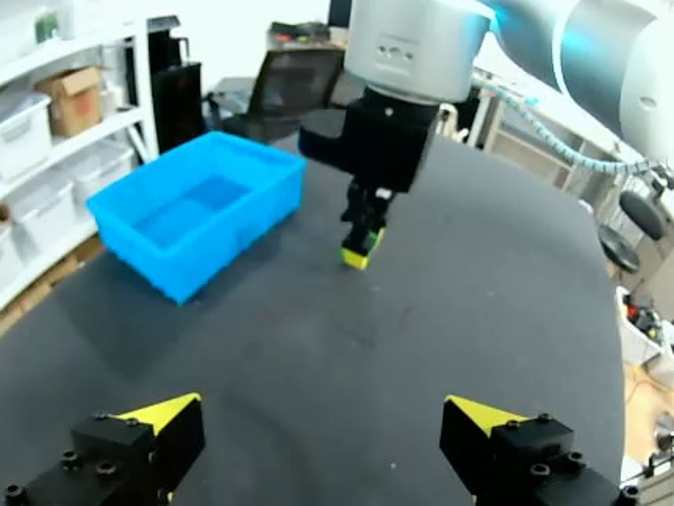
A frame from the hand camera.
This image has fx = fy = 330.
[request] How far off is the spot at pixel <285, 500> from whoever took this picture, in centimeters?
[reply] It's 18 centimeters away.
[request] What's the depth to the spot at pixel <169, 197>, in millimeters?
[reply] Close to 412 millimeters.
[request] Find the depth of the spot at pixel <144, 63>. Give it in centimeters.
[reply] Close to 106 centimeters.
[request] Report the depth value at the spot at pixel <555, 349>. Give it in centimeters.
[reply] About 33 centimeters from the camera.
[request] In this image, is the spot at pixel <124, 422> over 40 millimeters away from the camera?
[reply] yes
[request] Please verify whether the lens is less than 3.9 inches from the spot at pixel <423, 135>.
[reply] no
